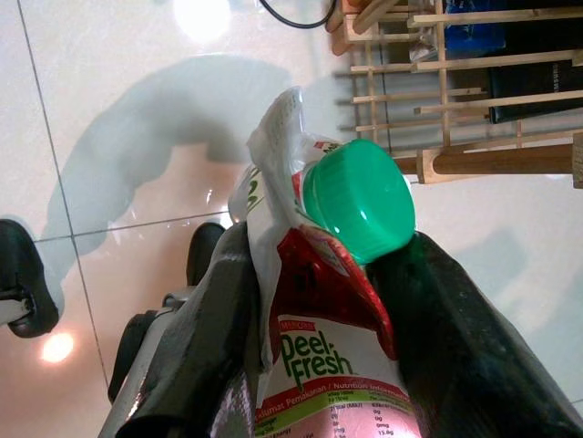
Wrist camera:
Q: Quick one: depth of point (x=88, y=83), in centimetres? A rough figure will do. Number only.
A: 57
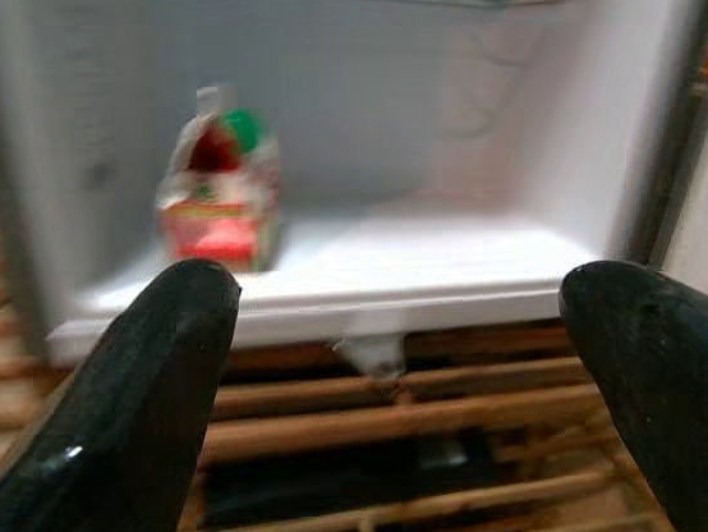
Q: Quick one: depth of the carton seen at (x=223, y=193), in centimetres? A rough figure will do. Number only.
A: 30
